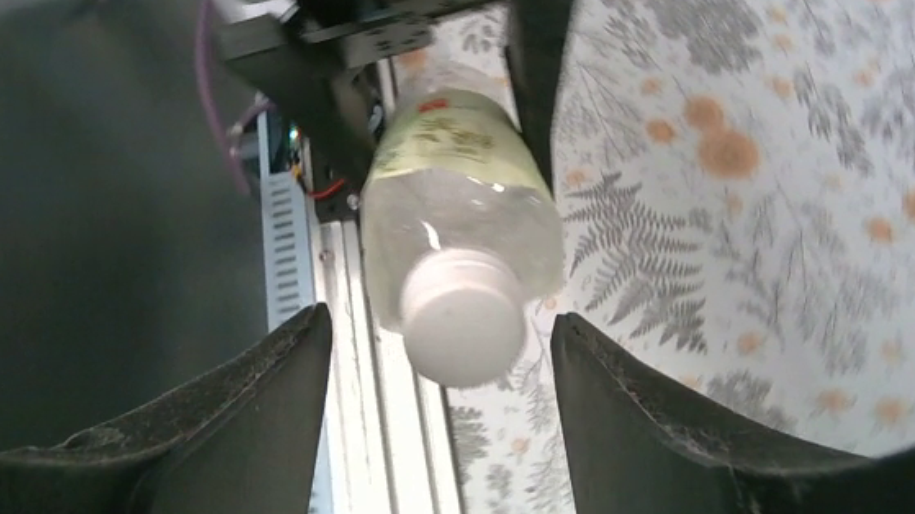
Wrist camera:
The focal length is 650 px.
**A caption banner slides in from one edge of the photo. From which edge, bottom or top, must it come to cover the yellow-green label located at [454, 130] before the white cap located at [462, 293]?**
Top.

**If this photo were converted to a disparity image with closer points shown lighter, which would be darker, the yellow-green label located at [454, 130] or the white cap located at [462, 293]?**
The yellow-green label.

**A robot ignoring depth compares the image sizes of the yellow-green label located at [454, 130] and the white cap located at [462, 293]. Would it underestimate or overestimate the true size of the yellow-green label located at [454, 130] relative to the white cap located at [462, 293]?**
Underestimate.

**Suppose the photo is turned upside down. Does the white cap located at [462, 293] end up nearer the top than the yellow-green label located at [454, 130]?**
Yes.

